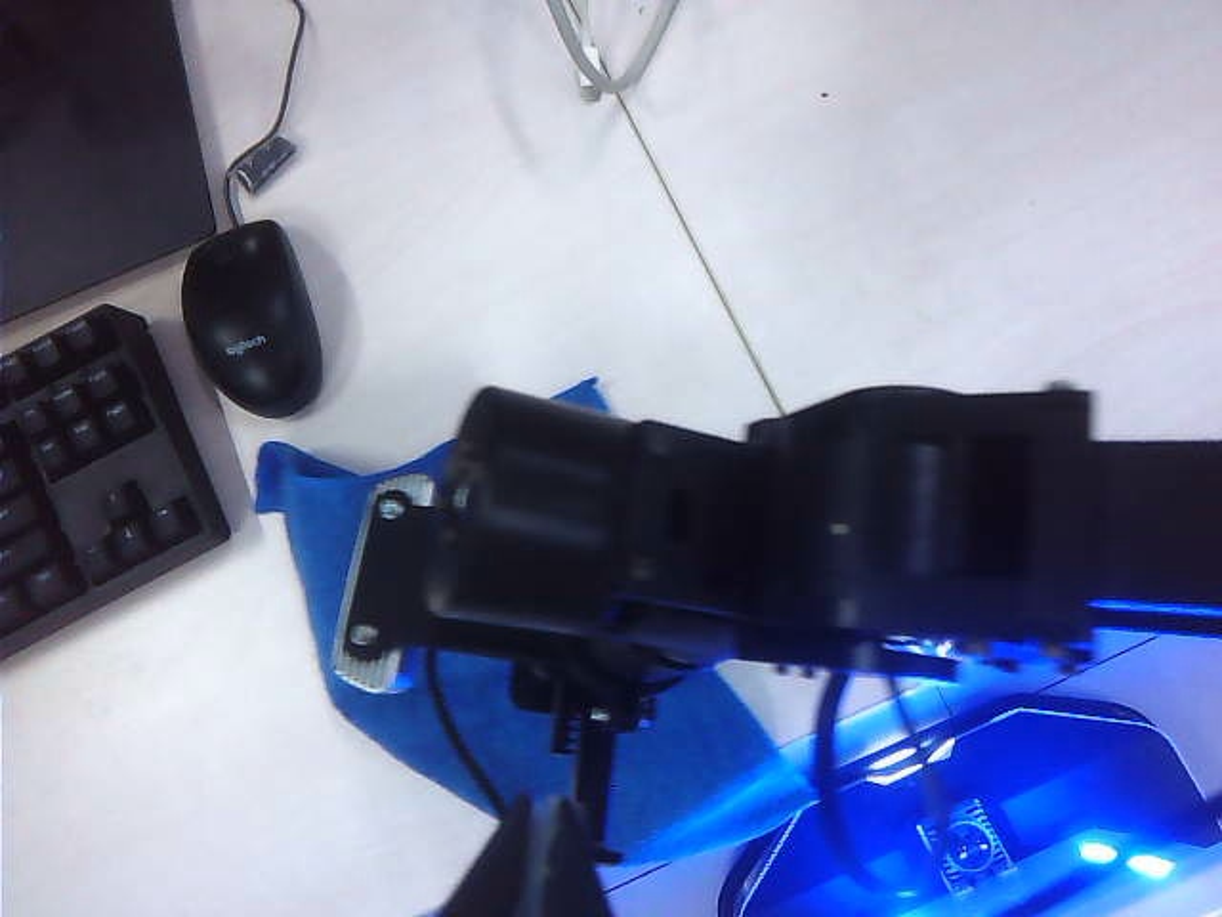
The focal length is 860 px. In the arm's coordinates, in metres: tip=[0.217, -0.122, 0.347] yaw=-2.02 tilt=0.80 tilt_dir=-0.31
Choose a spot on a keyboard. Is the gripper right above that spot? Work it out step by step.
Keyboard: pixel (86, 480)
Where the gripper would land: (697, 739)
Offset right in the picture ≈ -0.299 m
Offset up in the picture ≈ 0.116 m
Picture right, in the arm's axes = (cos(yaw), sin(yaw)) = (cos(-2.02), sin(-2.02)) = (-0.434, -0.901)
Picture up, in the arm's axes = (-sin(yaw), cos(yaw)) = (0.901, -0.434)
Move = offset right × picture right + offset up × picture up = -0.299 × (-0.434, -0.901) + 0.116 × (0.901, -0.434) = (0.234, 0.219) m
Target = tip + move = (0.217, -0.122) + (0.234, 0.219) = (0.451, 0.097) m
Length of the move = √(0.234² + 0.219²) = 0.320 m
Lined up (within 0.02 m)? 0.320 ≥ 0.02, so no
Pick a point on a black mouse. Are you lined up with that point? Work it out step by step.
Black mouse: pixel (254, 342)
Where the gripper would land: (697, 739)
Offset right in the picture ≈ -0.219 m
Offset up in the picture ≈ 0.185 m
Picture right, in the arm's axes = (cos(yaw), sin(yaw)) = (cos(-2.02), sin(-2.02)) = (-0.434, -0.901)
Picture up, in the arm's axes = (-sin(yaw), cos(yaw)) = (0.901, -0.434)
Move = offset right × picture right + offset up × picture up = -0.219 × (-0.434, -0.901) + 0.185 × (0.901, -0.434) = (0.262, 0.117) m
Target = tip + move = (0.217, -0.122) + (0.262, 0.117) = (0.479, -0.005) m
Length of the move = √(0.262² + 0.117²) = 0.287 m
Lined up (within 0.02 m)? 0.287 ≥ 0.02, so no
